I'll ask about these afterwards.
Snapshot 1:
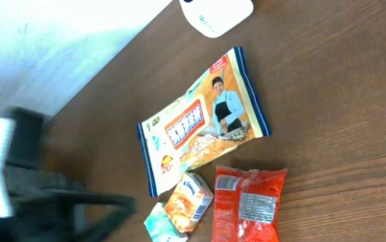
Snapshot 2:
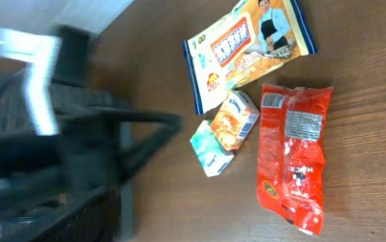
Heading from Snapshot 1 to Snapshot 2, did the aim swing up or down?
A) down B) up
A
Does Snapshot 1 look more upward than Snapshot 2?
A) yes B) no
A
